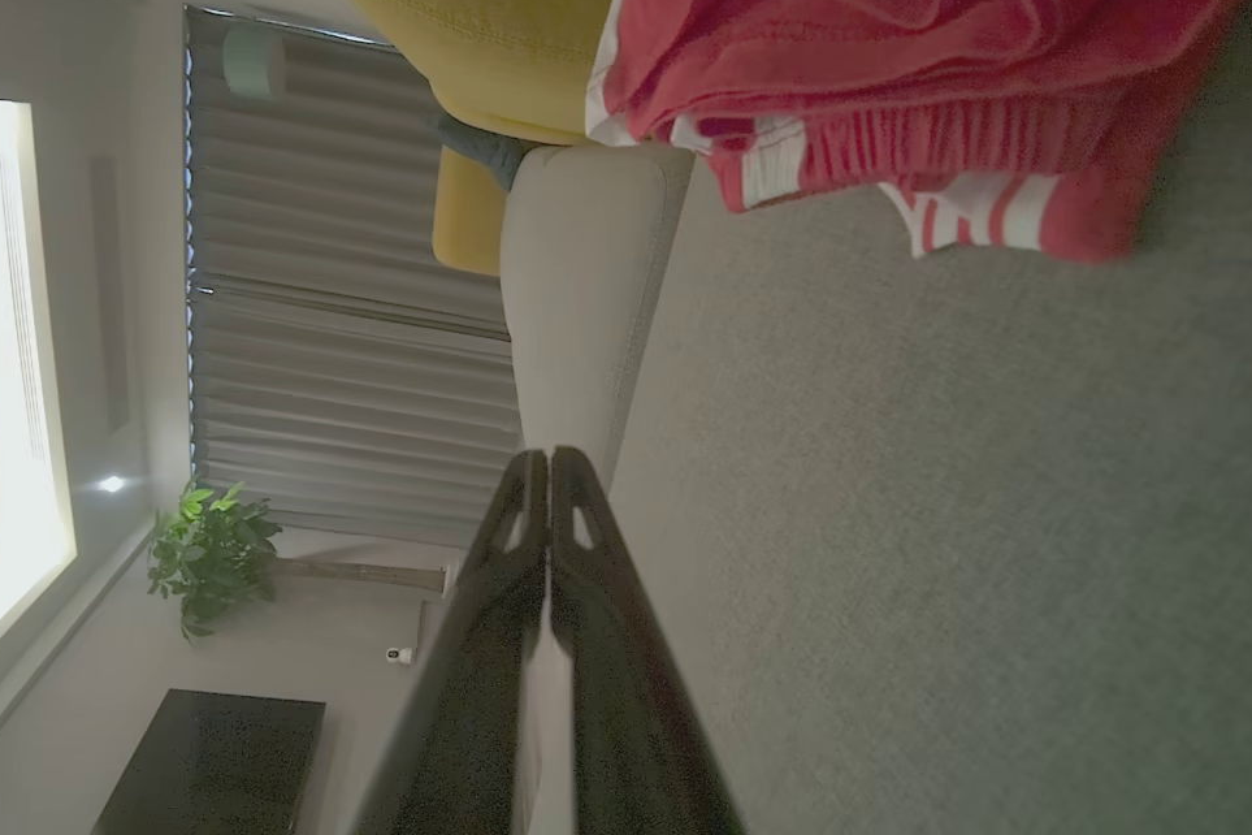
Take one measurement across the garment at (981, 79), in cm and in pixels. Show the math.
Physical span ≈ 14.3 cm
Edges: (592, 79), (1200, 79)
Span in pixels = 1200 - 592 = 608 px
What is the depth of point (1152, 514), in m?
0.118
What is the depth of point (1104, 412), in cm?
12.8
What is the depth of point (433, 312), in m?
3.931
